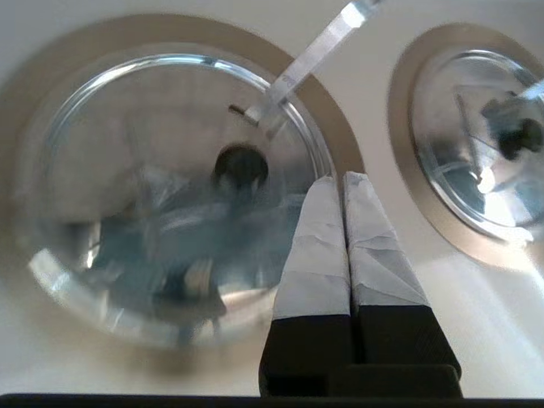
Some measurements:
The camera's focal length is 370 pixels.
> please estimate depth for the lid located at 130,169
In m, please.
0.305 metres from the camera.
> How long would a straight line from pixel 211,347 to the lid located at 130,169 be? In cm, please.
Around 15.5 centimetres, point to point.
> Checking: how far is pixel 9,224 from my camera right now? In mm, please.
Approximately 276 millimetres.
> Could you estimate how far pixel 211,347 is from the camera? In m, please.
Roughly 0.290 metres.
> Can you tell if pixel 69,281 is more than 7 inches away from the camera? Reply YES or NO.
YES.
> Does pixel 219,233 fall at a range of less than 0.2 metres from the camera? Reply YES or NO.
NO.
